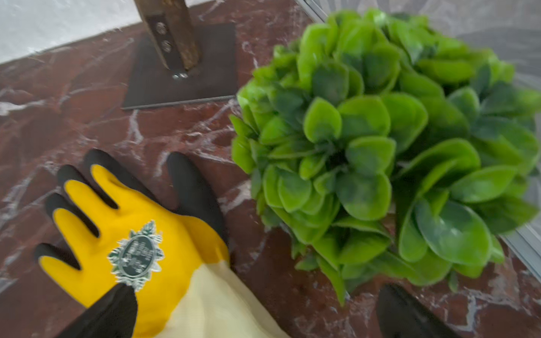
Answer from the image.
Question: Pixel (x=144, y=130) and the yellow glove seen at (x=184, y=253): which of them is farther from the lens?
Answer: Pixel (x=144, y=130)

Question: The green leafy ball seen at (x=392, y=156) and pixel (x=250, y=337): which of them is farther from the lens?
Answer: Pixel (x=250, y=337)

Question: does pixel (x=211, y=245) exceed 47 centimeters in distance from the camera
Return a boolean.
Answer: False

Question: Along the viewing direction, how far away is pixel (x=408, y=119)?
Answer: Roughly 0.101 meters

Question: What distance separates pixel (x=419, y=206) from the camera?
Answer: Roughly 0.108 meters

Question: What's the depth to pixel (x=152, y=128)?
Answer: Roughly 0.287 meters

